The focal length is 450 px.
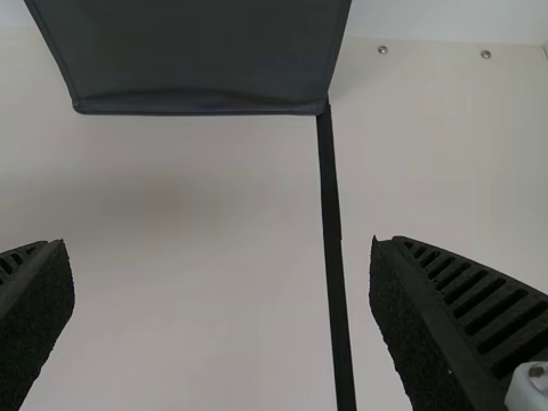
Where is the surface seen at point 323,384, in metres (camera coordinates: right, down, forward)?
(0.045, 0.164, 0.406)

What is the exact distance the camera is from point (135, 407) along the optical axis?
0.382 meters

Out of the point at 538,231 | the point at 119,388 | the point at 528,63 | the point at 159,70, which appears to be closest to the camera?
the point at 119,388

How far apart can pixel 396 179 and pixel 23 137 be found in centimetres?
42.7

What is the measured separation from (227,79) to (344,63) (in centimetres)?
18.1

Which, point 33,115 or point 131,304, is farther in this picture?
point 33,115

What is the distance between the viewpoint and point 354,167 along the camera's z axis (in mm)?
516

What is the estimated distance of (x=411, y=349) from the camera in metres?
0.089

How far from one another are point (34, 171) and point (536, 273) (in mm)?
547

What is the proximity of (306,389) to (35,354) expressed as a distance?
0.348 m

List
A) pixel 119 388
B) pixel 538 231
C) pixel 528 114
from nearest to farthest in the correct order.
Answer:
1. pixel 119 388
2. pixel 538 231
3. pixel 528 114

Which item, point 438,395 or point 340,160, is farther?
point 340,160

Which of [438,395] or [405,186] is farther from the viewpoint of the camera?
[405,186]

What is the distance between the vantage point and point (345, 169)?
1.685 ft

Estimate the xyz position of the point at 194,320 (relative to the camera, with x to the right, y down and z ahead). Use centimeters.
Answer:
(-7.6, 11.0, 42.2)

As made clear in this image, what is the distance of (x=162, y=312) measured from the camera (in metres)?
0.422

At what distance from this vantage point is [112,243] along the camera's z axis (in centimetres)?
45.0

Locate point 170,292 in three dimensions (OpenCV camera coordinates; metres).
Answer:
(-0.101, 0.085, 0.432)

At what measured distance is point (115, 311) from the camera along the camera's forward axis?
0.419 meters

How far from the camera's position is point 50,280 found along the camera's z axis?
0.333 ft

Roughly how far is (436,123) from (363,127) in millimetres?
91

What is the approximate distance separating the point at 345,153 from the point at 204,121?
16.8 cm

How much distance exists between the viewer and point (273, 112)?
53.5cm
